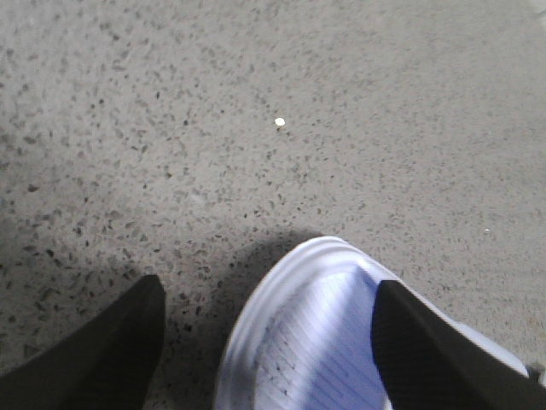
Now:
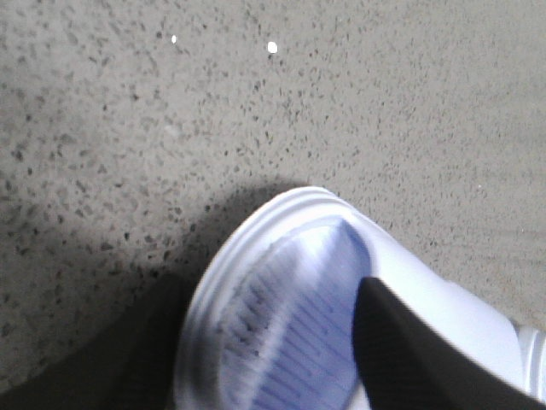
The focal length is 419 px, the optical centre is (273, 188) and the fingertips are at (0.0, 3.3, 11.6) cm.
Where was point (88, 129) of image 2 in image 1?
[132, 205]
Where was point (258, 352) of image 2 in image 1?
[286, 391]
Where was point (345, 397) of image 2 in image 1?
out of view
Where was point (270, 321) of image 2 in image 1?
[296, 361]
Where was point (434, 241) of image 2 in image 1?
[447, 286]
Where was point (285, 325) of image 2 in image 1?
[310, 367]
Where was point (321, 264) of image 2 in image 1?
[340, 309]
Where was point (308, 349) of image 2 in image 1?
[332, 392]
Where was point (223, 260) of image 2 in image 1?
[253, 309]
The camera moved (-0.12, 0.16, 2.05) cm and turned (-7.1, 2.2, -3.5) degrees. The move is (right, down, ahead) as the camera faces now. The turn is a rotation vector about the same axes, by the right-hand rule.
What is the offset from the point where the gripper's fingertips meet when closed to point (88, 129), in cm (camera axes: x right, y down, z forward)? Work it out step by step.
Match in image 1: (132, 205)
Lens distortion: small
Without the rotation = (132, 205) rotated by (7.1, -2.2, 3.5) degrees = (114, 144)
Shift in x = 114 − 88 = 26 px
Pixels from centre = 114 − 273 = -159 px
Depth = (focal length × move right − pixels from centre × move ahead) / shift = (419 × (-0.12) − (-159) × 2.05) / 26 = (-50.28 − (-325.95)) / 26 = 275.67 / 26 = 10.6 cm
Right of the camera = (x − centre x) × depth / focal length = (88 − 273) × 10.6 / 419 = -4.7 cm
Down from the camera = (y − centre y) × depth / focal length = (129 − 188) × 10.6 / 419 = -1.5 cm
Offset = (right, down, depth) − fingertips = (-4.7, -1.5, 10.6) − (0.0, 3.3, 11.6) = (-4.7, -4.8, -1.0) cm
Between the fingers? no
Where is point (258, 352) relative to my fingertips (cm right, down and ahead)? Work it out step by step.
Match in image 1: (286, 391)
Lens distortion: small, but there's too little parallax to triangulate reliably
Depth ≈ 11.9 cm
Right of the camera = (x − centre x) × depth / focal length = (258 − 273) × 11.9 / 419 = -0.4 cm
Down from the camera = (y − centre y) × depth / focal length = (352 − 188) × 11.9 / 419 = 4.7 cm
Offset = (right, down, depth) − fingertips = (-0.4, 4.7, 11.9) − (0.0, 3.3, 11.6) = (-0.4, 1.4, 0.3) cm
Between the fingers? maybe
